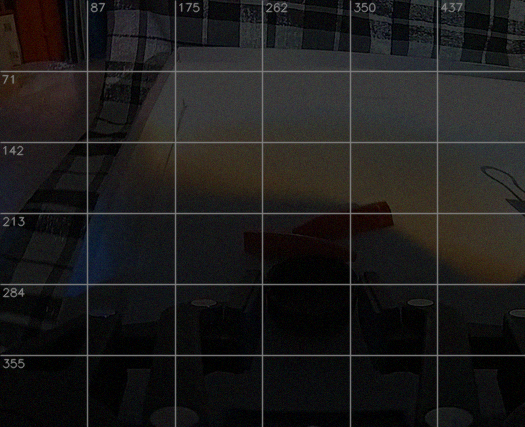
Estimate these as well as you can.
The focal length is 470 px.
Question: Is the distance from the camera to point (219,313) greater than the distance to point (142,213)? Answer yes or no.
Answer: no

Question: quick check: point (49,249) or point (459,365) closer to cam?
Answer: point (459,365)

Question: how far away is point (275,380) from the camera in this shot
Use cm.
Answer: approx. 15.4 cm

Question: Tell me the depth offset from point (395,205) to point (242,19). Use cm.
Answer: approx. 5.7 cm

